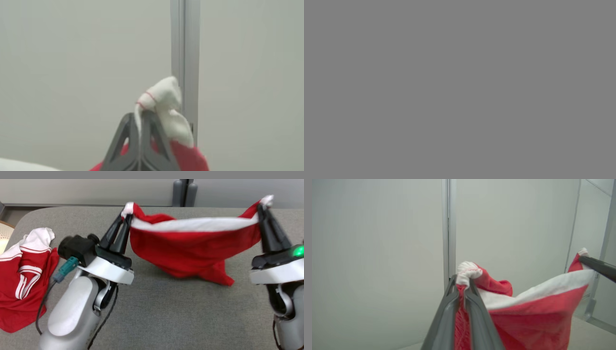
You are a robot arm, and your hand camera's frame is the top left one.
Estimate depth: the point at (104, 12).
25.6 inches
Is the point at (238, 153) less than 13 inches away from where the picture was taken? (yes/no)
no
Is the distance from the camera to the point at (14, 101) smaller than the distance from the camera to the point at (222, 88)? (yes/no)
no
